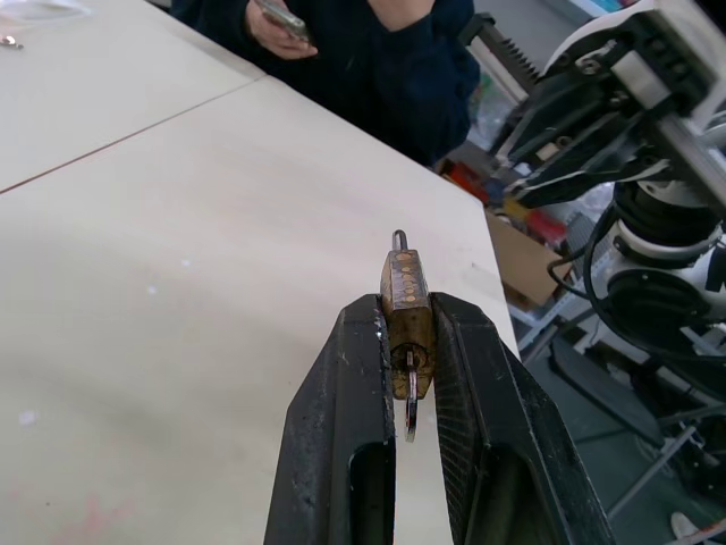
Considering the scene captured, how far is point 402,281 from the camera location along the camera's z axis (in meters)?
0.10

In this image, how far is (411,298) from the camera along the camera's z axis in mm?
95

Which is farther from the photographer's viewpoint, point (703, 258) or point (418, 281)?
point (703, 258)

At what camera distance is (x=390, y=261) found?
0.11 metres

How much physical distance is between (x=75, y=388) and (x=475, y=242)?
48.9cm

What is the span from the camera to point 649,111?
138mm

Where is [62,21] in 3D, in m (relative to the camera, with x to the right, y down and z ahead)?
(-0.315, -0.270, 0.466)

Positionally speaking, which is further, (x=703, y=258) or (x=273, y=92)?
(x=273, y=92)

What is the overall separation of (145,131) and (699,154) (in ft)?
1.28

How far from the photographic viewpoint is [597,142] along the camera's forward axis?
0.457 feet

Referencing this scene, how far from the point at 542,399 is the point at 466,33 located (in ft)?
0.45

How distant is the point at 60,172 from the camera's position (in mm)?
287

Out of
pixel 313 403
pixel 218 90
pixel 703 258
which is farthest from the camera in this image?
pixel 218 90

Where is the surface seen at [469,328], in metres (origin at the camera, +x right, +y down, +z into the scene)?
(0.019, 0.009, 0.078)

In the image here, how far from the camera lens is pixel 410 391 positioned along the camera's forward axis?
8.9 cm

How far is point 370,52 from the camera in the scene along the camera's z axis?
0.72m

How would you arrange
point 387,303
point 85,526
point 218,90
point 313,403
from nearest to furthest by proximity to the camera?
1. point 313,403
2. point 387,303
3. point 85,526
4. point 218,90

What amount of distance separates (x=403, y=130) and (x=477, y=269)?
37.4cm

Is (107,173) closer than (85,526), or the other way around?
(85,526)

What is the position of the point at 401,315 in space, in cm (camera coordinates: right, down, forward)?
(0.8, 0.8, 9.1)

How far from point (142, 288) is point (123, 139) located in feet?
0.56

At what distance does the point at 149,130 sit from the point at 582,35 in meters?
0.36

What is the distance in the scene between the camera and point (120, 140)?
0.35 meters
